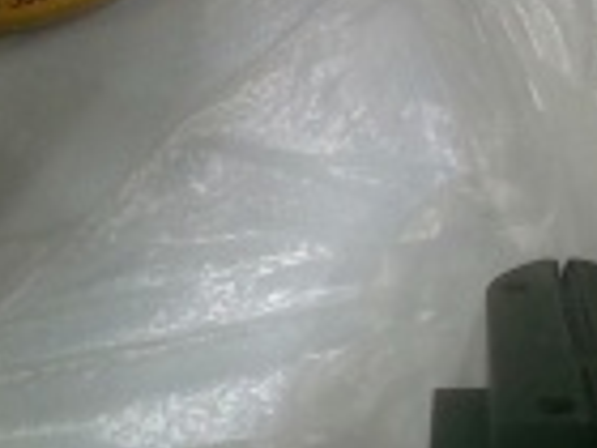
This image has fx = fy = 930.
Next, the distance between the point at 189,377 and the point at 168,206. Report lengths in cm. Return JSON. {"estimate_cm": 2.3}
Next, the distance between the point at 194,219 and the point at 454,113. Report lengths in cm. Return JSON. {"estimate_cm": 3.6}
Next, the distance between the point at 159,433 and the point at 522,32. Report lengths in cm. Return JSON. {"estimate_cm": 6.6}
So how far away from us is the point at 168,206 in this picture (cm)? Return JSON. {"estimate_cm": 12.4}
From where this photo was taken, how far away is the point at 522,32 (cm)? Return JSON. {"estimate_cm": 11.8}
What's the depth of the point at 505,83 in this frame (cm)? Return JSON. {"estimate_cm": 11.3}
